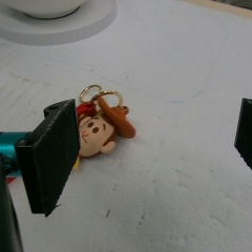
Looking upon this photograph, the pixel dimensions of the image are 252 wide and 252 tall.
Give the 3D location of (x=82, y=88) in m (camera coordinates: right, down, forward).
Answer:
(-0.042, -0.036, 0.224)

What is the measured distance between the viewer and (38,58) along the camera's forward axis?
25.4 cm

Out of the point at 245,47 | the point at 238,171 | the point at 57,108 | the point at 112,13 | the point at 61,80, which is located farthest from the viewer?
the point at 112,13

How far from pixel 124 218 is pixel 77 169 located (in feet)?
0.16

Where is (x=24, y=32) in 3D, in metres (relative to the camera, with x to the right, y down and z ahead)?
(-0.114, -0.107, 0.264)

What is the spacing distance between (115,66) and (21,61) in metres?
0.10

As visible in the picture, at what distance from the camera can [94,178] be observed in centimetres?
16.7

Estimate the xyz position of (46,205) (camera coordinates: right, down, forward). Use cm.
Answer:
(-2.7, 2.7, 7.9)

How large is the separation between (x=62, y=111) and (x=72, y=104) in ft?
0.04

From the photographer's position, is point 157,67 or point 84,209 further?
point 157,67

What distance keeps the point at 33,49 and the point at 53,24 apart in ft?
0.13

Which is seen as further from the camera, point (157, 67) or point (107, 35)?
point (107, 35)

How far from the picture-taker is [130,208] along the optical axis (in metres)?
0.15

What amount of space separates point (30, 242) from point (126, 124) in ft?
0.31

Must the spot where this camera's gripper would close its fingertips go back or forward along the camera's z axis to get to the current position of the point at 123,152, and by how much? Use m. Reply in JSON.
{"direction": "forward", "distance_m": 0.067}

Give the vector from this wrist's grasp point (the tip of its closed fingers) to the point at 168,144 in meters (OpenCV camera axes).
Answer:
(0.019, 0.008, 0.071)

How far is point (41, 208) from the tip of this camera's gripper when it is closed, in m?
0.06

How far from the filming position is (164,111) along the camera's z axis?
8.04 inches

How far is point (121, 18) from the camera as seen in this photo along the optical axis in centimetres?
30.6

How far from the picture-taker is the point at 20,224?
14.8 cm

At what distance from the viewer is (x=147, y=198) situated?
15.6cm

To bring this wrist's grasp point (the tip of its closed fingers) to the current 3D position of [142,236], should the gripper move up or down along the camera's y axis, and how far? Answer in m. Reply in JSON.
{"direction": "down", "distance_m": 0.063}

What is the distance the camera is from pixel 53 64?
247 millimetres

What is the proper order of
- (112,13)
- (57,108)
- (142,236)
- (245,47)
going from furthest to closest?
(112,13) > (245,47) > (142,236) > (57,108)

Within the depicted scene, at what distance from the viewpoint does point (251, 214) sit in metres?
0.15

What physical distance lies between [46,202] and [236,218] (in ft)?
0.41

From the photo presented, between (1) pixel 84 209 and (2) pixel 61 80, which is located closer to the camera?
(1) pixel 84 209
